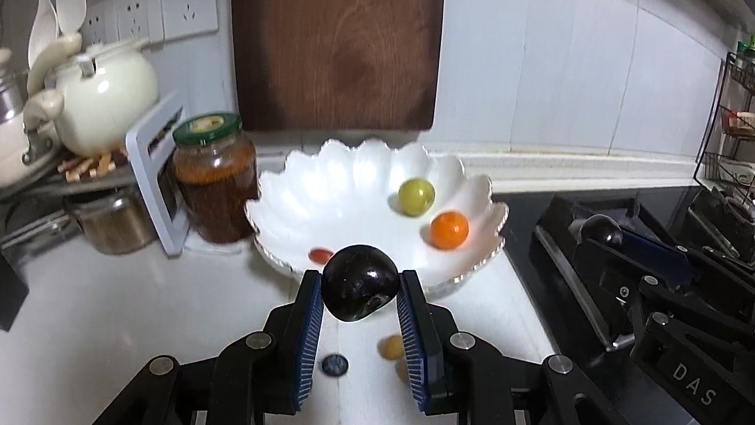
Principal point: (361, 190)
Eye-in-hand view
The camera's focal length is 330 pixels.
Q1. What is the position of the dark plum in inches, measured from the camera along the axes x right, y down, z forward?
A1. 0.0, 1.2, 4.4

